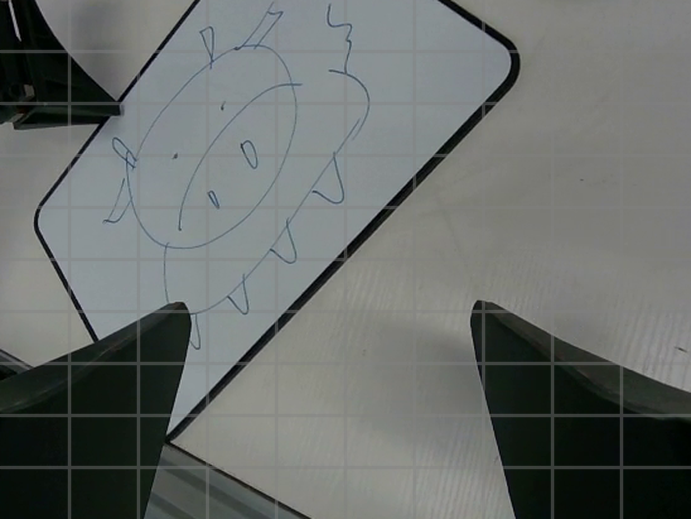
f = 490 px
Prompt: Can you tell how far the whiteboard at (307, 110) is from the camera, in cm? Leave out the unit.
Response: 39.9

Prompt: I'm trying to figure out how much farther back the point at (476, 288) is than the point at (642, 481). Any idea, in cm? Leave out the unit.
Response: 25.6

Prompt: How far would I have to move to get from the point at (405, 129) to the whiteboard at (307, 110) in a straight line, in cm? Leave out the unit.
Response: 8.7

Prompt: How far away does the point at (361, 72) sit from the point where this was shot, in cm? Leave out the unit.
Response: 38.4

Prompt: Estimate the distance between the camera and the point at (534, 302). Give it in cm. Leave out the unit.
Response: 31.1

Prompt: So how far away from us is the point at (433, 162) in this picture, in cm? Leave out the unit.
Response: 35.1

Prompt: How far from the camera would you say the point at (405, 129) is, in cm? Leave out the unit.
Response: 36.2

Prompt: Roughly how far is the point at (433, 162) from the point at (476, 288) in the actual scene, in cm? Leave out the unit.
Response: 9.4

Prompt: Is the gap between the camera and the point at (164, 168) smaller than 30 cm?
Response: no

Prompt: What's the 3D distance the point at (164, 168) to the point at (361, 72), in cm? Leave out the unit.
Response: 20.2

